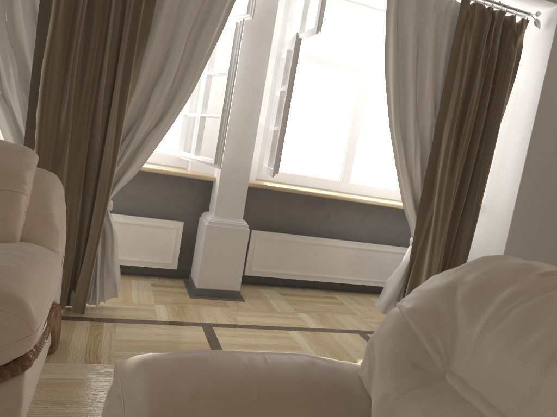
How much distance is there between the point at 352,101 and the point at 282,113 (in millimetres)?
1099

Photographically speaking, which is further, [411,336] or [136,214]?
[136,214]

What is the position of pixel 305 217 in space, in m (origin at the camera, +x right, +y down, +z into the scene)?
(0.21, 0.07, 3.83)

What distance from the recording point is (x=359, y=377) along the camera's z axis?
1166 mm

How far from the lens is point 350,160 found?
13.1 feet

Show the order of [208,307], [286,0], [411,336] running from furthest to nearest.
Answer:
[286,0] > [208,307] > [411,336]

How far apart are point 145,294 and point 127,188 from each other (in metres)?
0.77

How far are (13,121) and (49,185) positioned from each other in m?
0.67

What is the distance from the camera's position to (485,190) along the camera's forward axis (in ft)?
11.8

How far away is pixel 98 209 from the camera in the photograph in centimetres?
256

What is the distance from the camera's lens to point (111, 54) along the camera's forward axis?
2.48 meters

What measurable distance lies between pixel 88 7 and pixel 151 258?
1.68m

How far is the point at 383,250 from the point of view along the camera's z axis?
13.0 feet

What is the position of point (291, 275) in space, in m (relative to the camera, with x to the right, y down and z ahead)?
(0.10, 0.52, 3.76)

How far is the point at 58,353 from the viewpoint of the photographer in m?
2.15

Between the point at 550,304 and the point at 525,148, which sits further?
the point at 525,148

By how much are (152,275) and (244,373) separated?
2.61 meters

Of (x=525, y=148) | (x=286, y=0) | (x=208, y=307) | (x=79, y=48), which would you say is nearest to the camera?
(x=79, y=48)

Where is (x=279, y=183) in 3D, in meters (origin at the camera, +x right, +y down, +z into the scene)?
(0.01, -0.20, 3.84)

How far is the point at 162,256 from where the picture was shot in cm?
342

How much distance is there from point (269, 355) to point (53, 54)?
1948 millimetres

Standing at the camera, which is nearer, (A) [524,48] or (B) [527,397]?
(B) [527,397]

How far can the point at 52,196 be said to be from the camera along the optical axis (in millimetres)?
2024
